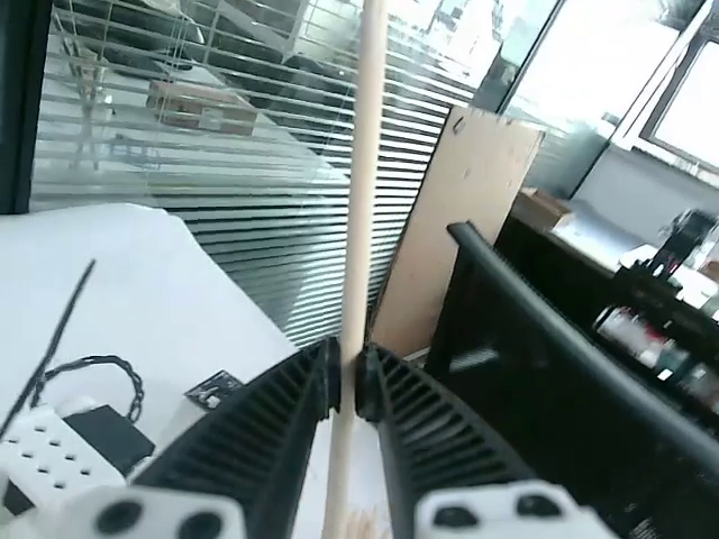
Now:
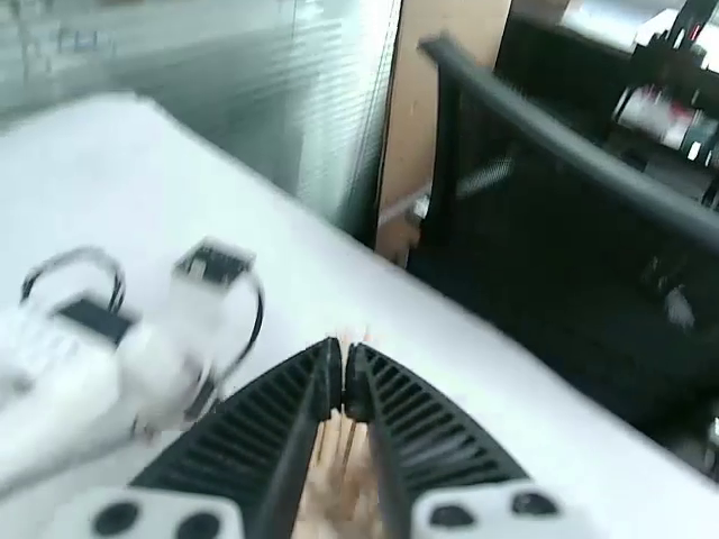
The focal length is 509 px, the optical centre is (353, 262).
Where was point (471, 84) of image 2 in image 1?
[487, 268]
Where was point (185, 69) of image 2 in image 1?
[217, 197]
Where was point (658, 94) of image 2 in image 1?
[636, 316]
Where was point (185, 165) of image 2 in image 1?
[197, 282]
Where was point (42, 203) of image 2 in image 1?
[47, 287]
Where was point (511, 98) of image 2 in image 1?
[523, 287]
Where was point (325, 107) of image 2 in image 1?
[330, 258]
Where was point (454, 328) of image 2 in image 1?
hidden
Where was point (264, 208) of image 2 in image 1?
[264, 339]
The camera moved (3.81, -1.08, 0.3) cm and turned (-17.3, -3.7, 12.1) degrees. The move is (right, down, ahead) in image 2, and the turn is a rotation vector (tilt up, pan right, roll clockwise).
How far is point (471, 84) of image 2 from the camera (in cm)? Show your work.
Match in image 1: (487, 268)
Lens distortion: small
Corrected for the turn = (487, 268) rotated by (17.3, 3.7, -12.1) degrees = (512, 75)
Parallax in x = 512 - 471 = 41 px
Pixels from centre = 512 - 353 = 159 px
Depth = (focal length × move right - pixels from centre × move ahead) / parallax = (509 × 3.81 - 159 × 0.3) / 41 = (1939.29 - 47.7) / 41 = 1891.59 / 41 = 46.1 cm
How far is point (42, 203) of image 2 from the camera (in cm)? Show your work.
Match in image 1: (47, 287)
Lens distortion: small
Corrected for the turn = (47, 287) rotated by (17.3, 3.7, -12.1) degrees = (82, 194)
Parallax in x = 82 - 42 = 40 px
Pixels from centre = 82 - 353 = -271 px
Depth = (focal length × move right - pixels from centre × move ahead) / parallax = (509 × 3.81 - (-271) × 0.3) / 40 = (1939.29 - (-81.3)) / 40 = 2020.59 / 40 = 50.5 cm
